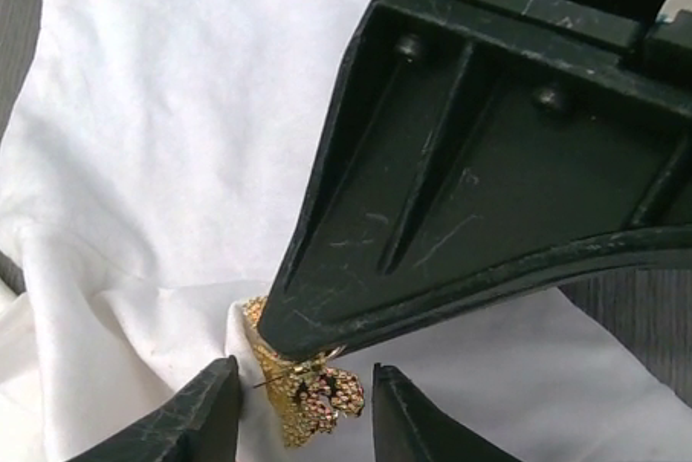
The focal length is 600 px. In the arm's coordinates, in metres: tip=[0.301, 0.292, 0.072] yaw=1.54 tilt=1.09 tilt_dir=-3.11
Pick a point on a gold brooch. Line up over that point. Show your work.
Gold brooch: pixel (309, 392)
Going straight down, the gripper lands at: (305, 380)
Gap right in the picture ≈ 0.001 m
Gap up in the picture ≈ -0.003 m
Picture right, in the arm's axes = (cos(yaw), sin(yaw)) = (cos(1.54), sin(1.54)) = (0.031, 1.000)
Picture up, in the arm's axes = (-sin(yaw), cos(yaw)) = (-1.000, 0.031)
Move = gap right × picture right + gap up × picture up = 0.001 × (0.031, 1.000) + (-0.003) × (-1.000, 0.031) = (0.003, 0.001) m
New position = tip + move = (0.301, 0.292) + (0.003, 0.001) = (0.304, 0.293) m
Distance to move = √(0.003² + 0.001²) = 0.003 m
Lined up before moving (within 0.02 m)? 0.003 < 0.02, so yes
